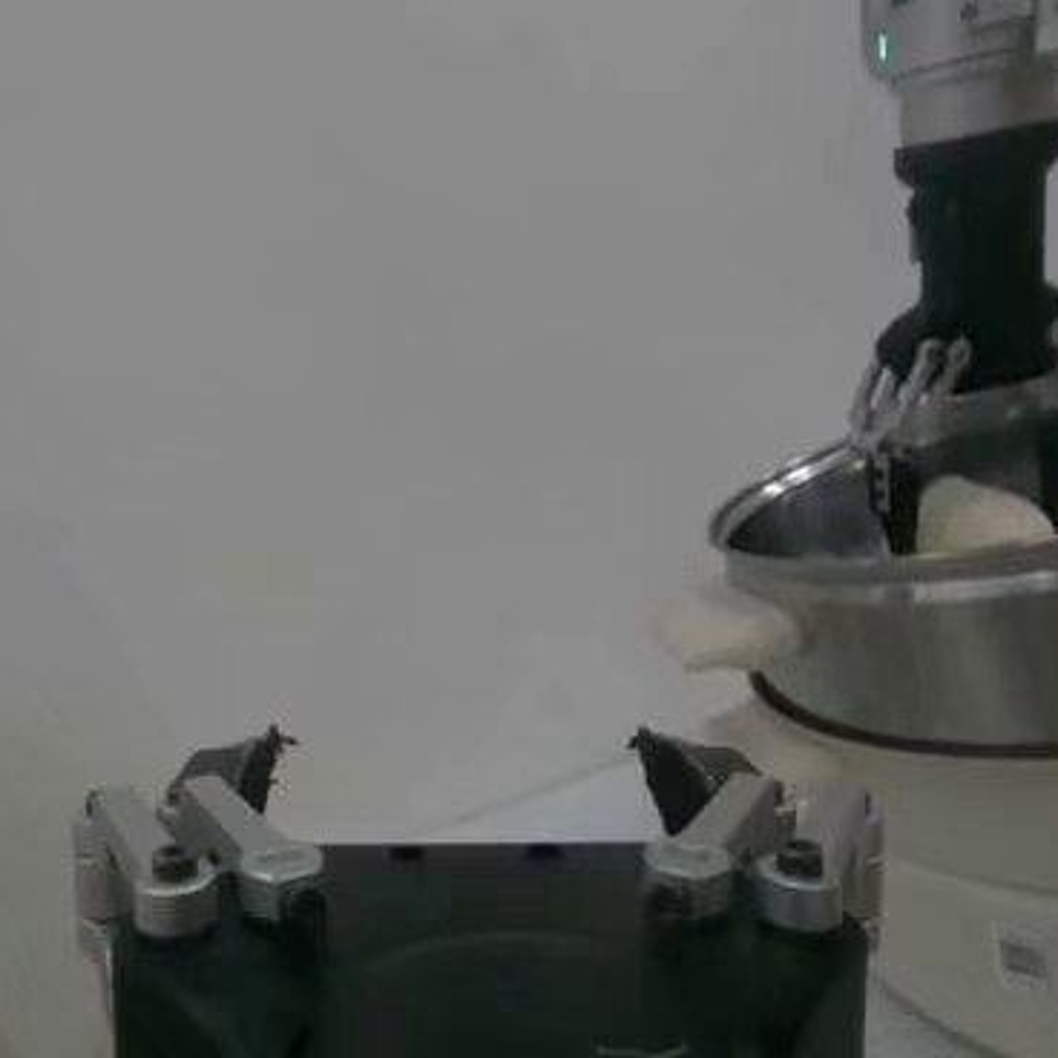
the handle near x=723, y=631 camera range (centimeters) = 39
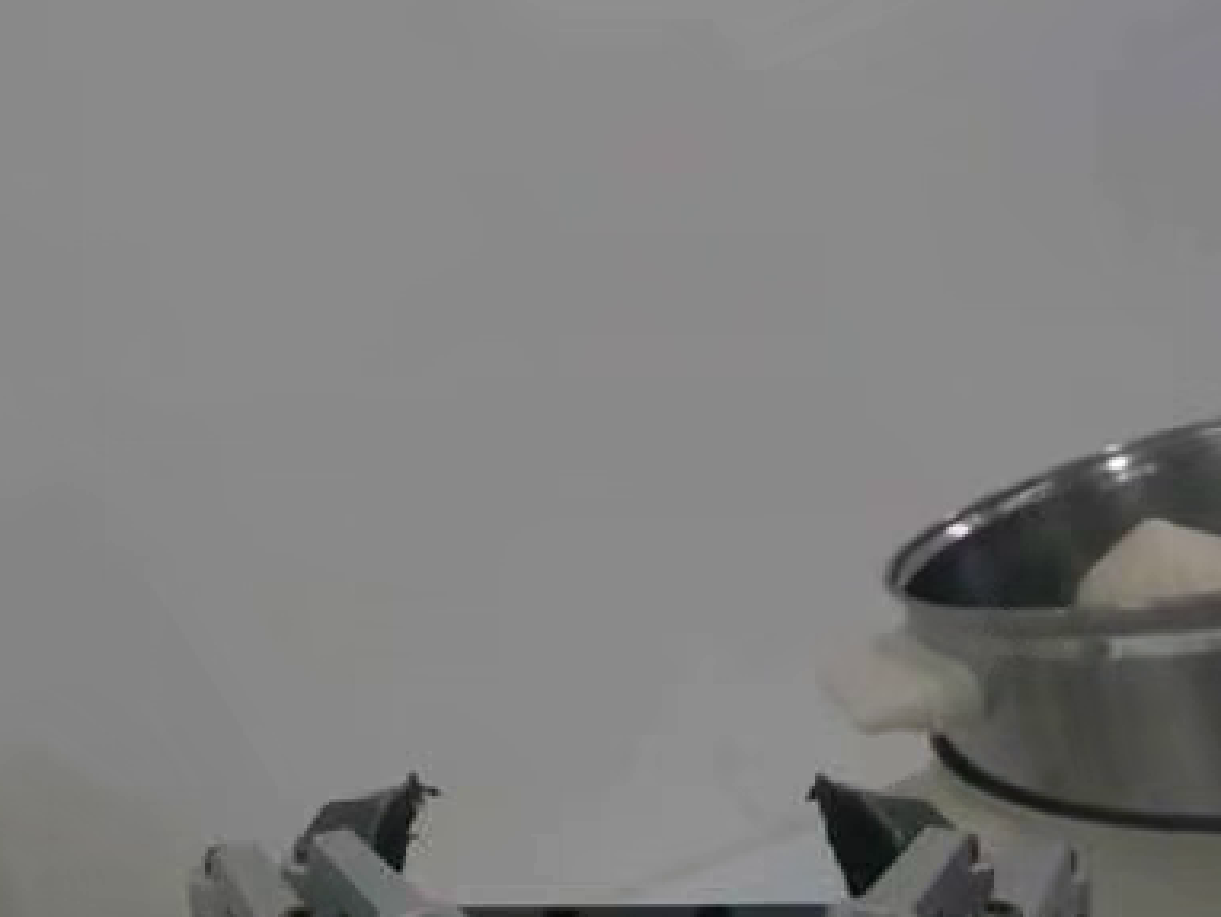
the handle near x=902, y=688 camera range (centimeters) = 39
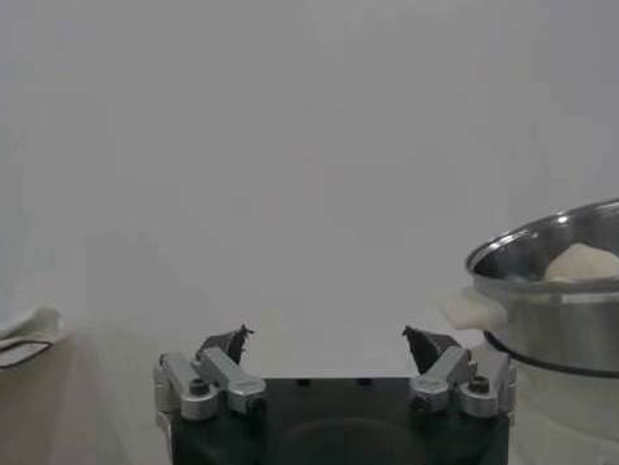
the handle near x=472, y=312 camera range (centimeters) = 38
